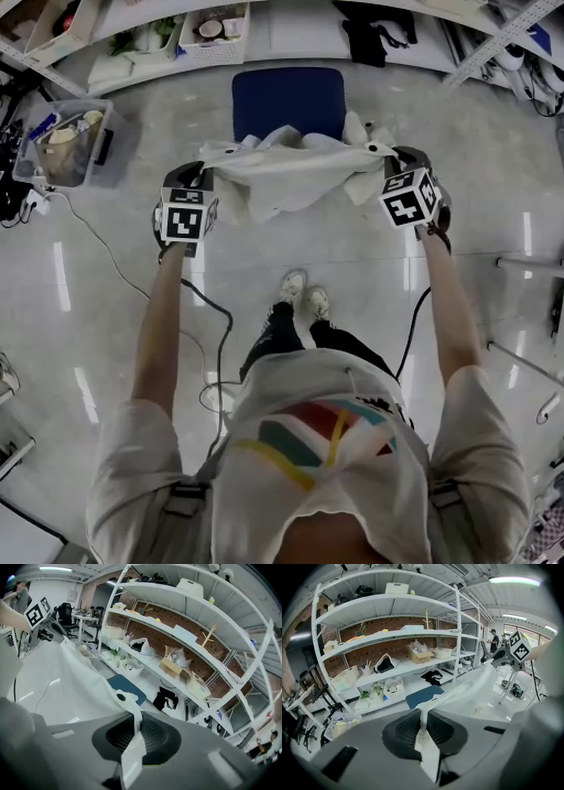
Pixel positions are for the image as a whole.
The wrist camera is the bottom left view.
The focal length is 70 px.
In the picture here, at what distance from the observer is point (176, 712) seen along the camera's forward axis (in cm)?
97.4

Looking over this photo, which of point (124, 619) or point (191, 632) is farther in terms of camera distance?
point (124, 619)

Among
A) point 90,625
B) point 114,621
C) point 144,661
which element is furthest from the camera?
point 114,621

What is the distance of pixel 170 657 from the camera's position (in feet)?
2.504

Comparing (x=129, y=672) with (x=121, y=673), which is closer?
(x=129, y=672)

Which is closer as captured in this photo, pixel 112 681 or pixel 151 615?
pixel 112 681

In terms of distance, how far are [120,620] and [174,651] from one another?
5.047 feet

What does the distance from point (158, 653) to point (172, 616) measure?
28.31 inches

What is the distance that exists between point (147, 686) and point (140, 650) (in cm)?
56.0

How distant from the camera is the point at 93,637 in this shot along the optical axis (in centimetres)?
202.9

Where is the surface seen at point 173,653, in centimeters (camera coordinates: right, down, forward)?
(39.5, -27.6, 78.7)

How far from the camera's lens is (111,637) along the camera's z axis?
90.7 cm

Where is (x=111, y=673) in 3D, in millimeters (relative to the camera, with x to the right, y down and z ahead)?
(-551, -61, 1259)

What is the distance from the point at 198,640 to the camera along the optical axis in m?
0.890

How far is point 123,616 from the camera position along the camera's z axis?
4.356ft

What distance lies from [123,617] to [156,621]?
128.1 cm

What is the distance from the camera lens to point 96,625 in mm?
1220

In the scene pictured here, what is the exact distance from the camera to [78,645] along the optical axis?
2.659ft

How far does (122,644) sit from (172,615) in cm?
99.1

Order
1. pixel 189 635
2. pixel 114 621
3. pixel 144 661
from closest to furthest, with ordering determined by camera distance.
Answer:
pixel 189 635 → pixel 144 661 → pixel 114 621

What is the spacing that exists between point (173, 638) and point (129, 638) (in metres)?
0.734

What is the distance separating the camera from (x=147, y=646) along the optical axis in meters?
0.868

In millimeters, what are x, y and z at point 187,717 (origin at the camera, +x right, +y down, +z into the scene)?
(806, 690, 993)
